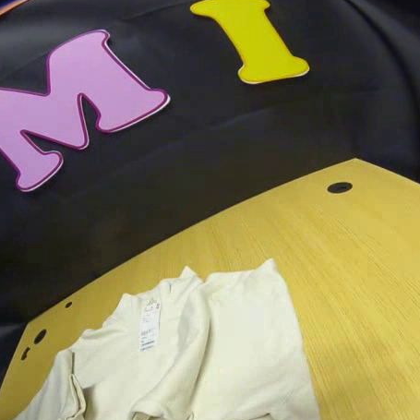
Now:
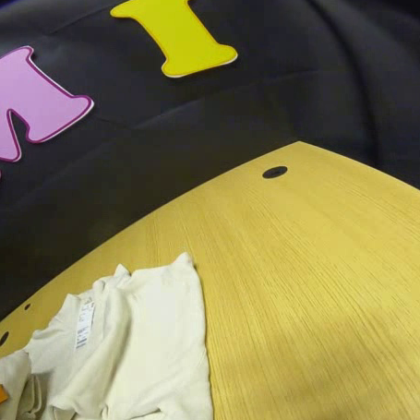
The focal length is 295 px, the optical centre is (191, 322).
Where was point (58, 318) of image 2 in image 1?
[115, 318]
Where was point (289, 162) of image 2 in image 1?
[351, 178]
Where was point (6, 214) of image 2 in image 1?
[62, 204]
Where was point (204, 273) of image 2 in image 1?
[288, 281]
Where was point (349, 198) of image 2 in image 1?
[418, 218]
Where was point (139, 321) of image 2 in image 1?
[221, 325]
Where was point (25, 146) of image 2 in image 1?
[93, 134]
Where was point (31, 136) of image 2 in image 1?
[102, 124]
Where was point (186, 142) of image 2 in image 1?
[254, 149]
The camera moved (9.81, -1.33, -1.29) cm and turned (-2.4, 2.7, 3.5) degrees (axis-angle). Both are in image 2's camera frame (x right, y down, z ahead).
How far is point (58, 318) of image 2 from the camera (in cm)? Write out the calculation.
In image 1: (115, 318)
Lens distortion: too large to triangulate
Depth ~ 57.0 cm
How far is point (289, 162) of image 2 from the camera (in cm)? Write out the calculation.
In image 1: (351, 178)
Lens distortion: too large to triangulate
Depth ~ 52.7 cm
